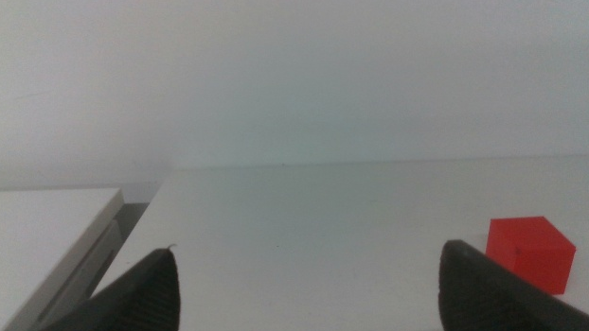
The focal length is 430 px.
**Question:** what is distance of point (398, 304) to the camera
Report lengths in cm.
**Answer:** approx. 37.5cm

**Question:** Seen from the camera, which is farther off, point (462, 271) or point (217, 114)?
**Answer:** point (217, 114)

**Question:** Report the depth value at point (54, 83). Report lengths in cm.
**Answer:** approx. 61.0cm

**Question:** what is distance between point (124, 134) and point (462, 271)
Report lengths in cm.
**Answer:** approx. 61.8cm

